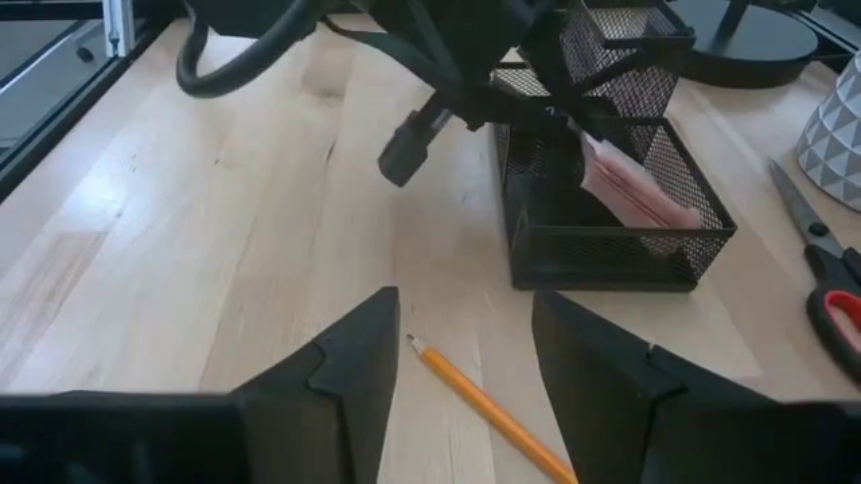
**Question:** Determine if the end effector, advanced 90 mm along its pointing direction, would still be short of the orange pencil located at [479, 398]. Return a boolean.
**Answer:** False

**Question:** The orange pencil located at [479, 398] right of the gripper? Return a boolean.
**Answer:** True

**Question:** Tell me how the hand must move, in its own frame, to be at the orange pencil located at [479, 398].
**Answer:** 14 mm to the right, 87 mm down, 70 mm forward

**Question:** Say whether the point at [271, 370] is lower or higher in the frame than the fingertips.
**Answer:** Lower

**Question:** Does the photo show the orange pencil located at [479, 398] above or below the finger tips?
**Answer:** Below

